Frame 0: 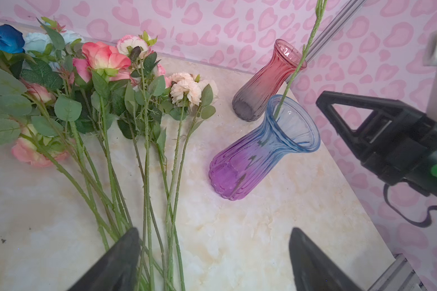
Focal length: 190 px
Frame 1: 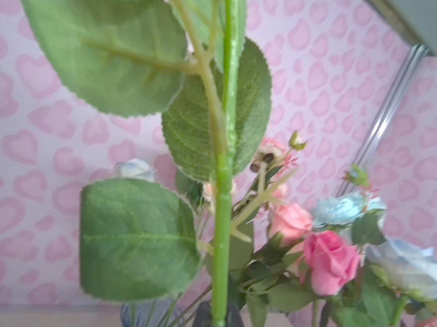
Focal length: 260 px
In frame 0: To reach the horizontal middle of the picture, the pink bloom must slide right.
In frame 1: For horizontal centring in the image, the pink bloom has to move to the left.
